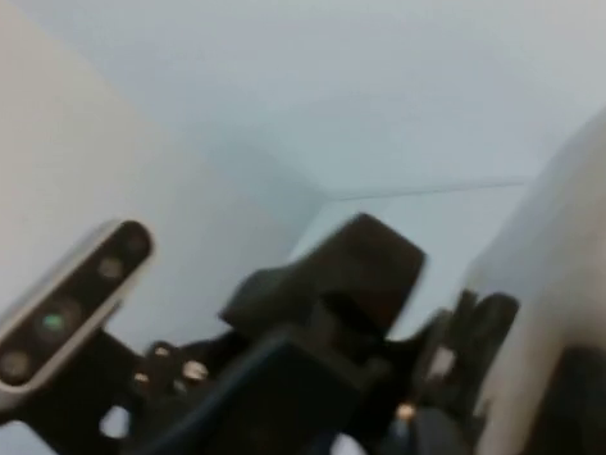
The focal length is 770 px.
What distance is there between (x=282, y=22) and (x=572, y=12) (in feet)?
1.162

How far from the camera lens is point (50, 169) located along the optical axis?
115.3 centimetres

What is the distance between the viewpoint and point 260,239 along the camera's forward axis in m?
1.335

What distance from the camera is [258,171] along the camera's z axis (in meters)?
1.297

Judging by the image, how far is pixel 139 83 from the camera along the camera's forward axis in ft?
4.191

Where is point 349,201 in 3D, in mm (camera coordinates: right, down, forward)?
(74, -41, 1260)

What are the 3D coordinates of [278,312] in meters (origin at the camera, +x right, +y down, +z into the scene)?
(-0.008, 0.026, 0.240)

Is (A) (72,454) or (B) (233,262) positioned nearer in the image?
(A) (72,454)

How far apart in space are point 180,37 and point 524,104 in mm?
477

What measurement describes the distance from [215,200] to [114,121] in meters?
0.208

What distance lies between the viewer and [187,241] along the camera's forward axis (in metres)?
1.263

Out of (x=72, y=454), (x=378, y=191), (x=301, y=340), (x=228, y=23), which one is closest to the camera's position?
(x=301, y=340)

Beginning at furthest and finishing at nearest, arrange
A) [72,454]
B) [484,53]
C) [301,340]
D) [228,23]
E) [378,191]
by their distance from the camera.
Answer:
1. [378,191]
2. [228,23]
3. [484,53]
4. [72,454]
5. [301,340]

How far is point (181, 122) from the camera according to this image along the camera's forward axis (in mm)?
1285

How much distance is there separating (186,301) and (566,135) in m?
0.679

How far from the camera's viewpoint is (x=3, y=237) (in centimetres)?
110.5

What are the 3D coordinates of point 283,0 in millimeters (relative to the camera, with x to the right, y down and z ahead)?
(-21, -243, 849)

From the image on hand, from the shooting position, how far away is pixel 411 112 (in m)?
0.911

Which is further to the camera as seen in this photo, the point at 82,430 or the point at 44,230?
the point at 44,230

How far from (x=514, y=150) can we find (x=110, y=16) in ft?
1.914

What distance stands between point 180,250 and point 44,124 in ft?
0.927

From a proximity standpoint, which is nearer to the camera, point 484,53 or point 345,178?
point 484,53

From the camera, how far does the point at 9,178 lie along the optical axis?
44.02 inches
